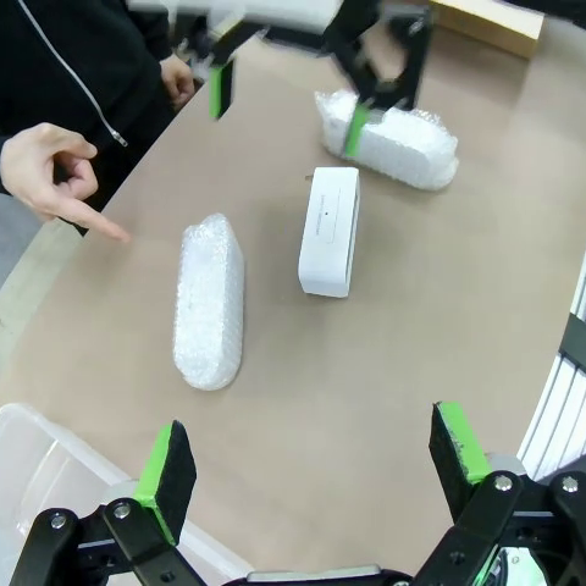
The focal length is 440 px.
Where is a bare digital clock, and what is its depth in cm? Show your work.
Location: (330, 231)
Edge pixels: (322, 295), (335, 168)
Apparent size = √((335 − 322)² + (295 − 168)²) = 128 px
True size ≈ 13.9 cm
Depth = focal length × true size / apparent size = 440 × 13.9 / 128 = 47.8 cm
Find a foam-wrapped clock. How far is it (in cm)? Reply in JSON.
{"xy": [210, 304], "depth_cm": 41.8}
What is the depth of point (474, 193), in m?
0.509
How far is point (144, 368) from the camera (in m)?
0.487
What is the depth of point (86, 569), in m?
0.083
